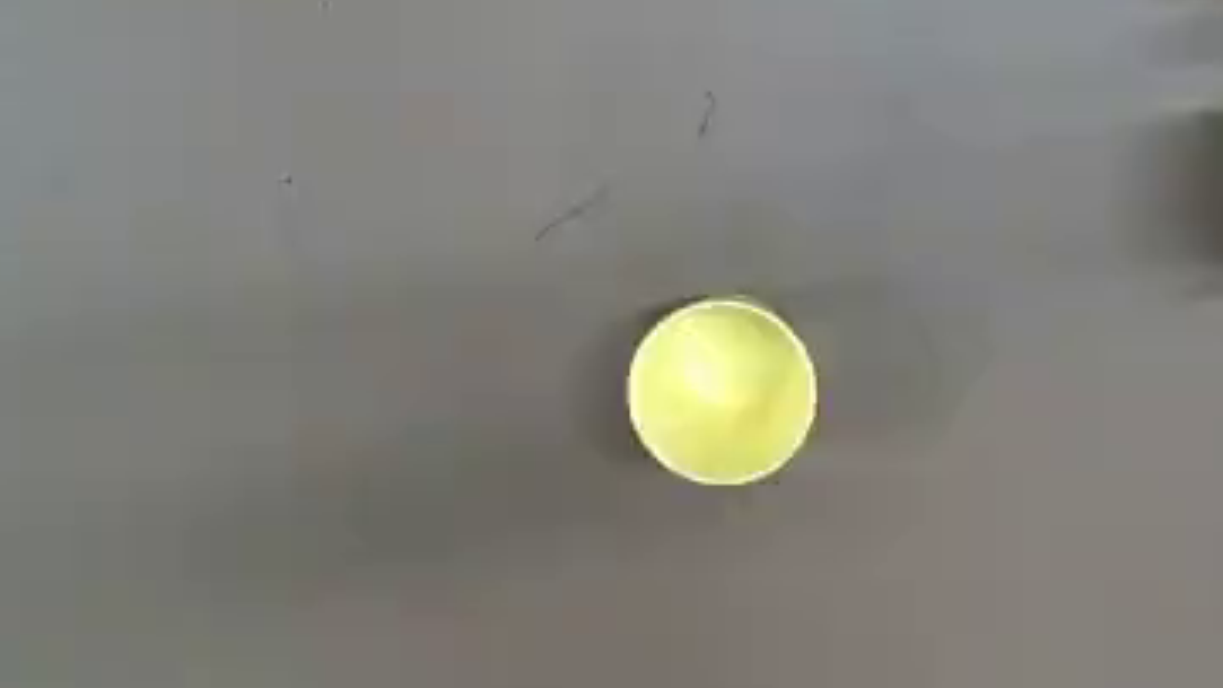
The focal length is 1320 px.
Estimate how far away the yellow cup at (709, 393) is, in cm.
58.4
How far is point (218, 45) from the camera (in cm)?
59.0
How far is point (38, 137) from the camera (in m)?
0.60
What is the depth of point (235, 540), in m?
0.62
